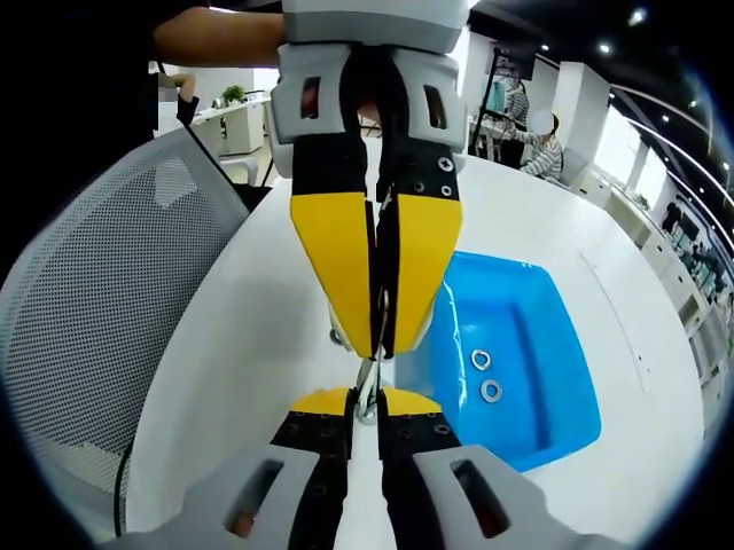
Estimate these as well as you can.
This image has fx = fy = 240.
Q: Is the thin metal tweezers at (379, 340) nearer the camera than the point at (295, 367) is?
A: Yes.
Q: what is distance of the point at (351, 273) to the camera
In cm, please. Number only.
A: 6.3
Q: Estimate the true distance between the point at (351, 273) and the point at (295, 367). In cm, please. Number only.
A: 13.1
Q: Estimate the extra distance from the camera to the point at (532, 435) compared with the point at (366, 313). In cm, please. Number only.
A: 6.4
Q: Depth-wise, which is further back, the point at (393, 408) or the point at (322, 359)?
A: point at (322, 359)
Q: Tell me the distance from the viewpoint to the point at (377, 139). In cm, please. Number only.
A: 62.2
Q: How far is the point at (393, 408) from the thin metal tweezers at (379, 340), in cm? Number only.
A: 3.9
